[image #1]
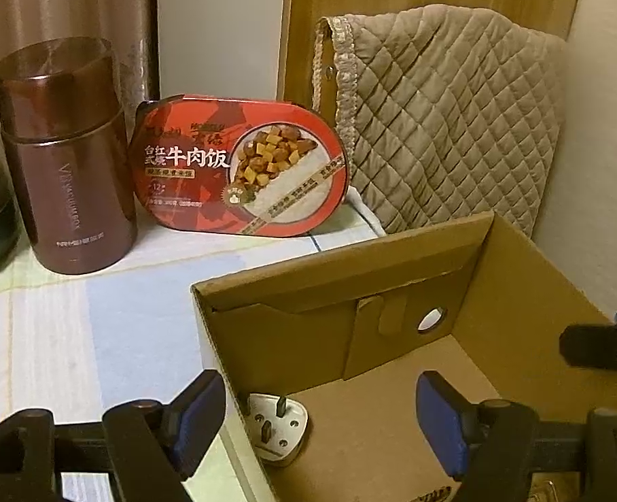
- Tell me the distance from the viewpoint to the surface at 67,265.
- 43.0 cm
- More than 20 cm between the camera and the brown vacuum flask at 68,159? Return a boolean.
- True
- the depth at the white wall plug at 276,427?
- 31.8 cm
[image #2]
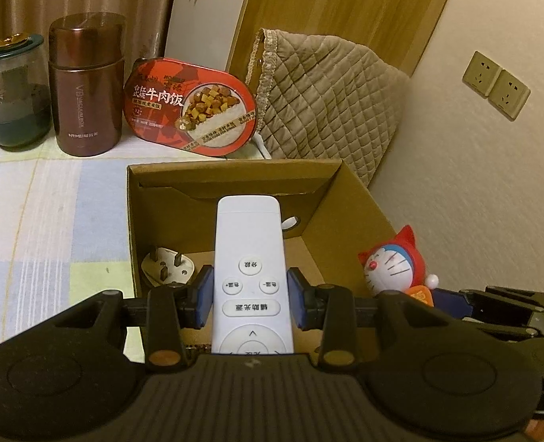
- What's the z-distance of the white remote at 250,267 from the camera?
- 15.2 cm
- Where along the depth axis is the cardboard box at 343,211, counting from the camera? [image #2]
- 31.3 cm
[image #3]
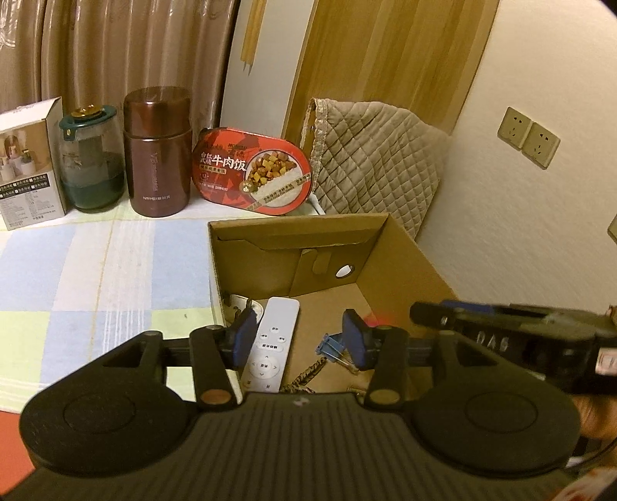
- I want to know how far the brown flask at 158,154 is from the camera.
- 36.8 cm
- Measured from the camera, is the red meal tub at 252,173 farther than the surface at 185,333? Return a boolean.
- True
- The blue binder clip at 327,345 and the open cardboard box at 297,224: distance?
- 14.1 cm
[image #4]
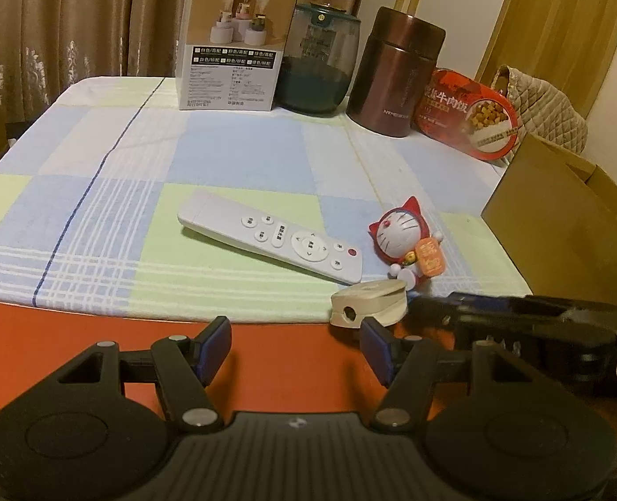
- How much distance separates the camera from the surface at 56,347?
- 15.4 cm
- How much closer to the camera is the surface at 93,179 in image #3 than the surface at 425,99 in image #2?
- 30.1 cm
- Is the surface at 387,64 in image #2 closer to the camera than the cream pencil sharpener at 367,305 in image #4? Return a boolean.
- False
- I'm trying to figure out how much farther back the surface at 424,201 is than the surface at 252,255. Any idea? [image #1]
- 19.4 cm
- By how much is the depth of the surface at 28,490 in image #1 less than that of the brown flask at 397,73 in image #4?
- 35.6 cm
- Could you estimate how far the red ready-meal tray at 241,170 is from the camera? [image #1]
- 46.9 cm
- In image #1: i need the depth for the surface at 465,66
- 58.6 cm
